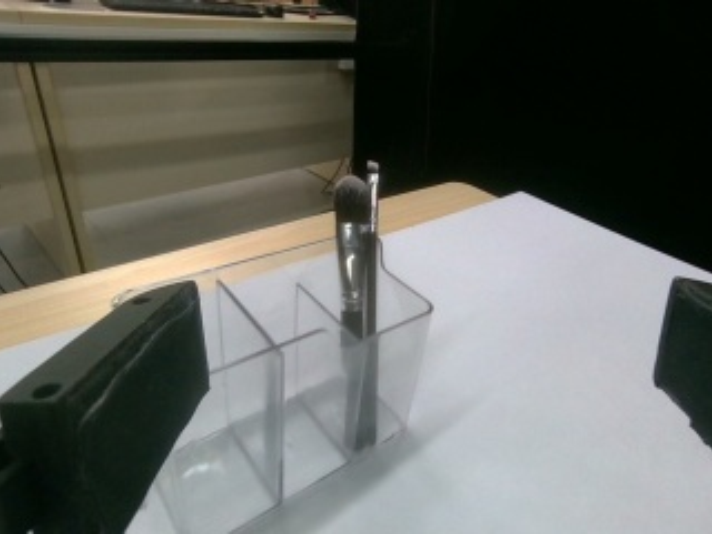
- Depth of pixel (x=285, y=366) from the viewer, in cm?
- Its depth is about 18.4 centimetres.
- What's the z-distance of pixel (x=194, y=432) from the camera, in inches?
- That's 6.8 inches.
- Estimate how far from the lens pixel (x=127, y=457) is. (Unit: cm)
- Approximately 6.8 centimetres.
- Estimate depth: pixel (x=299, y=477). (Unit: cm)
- Roughly 22.9 centimetres from the viewpoint.
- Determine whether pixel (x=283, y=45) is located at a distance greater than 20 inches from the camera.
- Yes
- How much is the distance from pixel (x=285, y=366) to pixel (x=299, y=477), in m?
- I get 0.076 metres.
